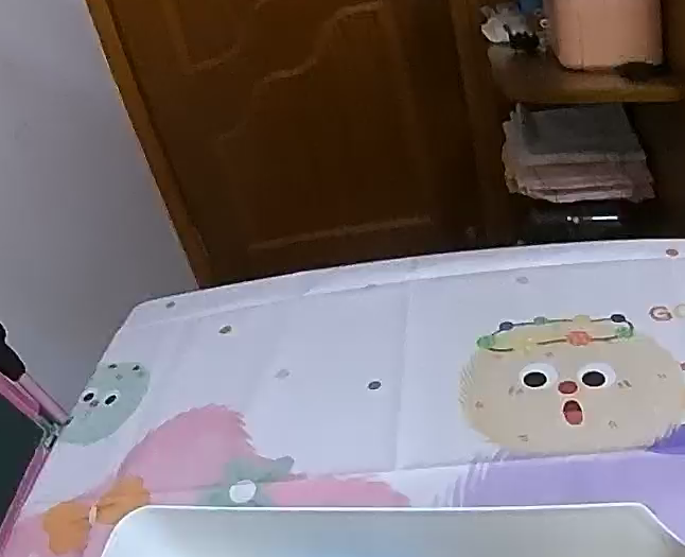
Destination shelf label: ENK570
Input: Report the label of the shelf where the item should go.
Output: ENK570
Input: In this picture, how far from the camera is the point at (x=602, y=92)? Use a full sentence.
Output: In camera coordinates, the point at (x=602, y=92) has a depth of 952 millimetres.
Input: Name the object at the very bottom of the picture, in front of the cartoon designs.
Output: A white tray or bin
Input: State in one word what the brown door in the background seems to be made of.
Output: Wood
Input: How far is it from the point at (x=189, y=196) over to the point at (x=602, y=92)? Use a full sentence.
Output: The point at (x=189, y=196) and the point at (x=602, y=92) sit about 1223 millimetres from each other.
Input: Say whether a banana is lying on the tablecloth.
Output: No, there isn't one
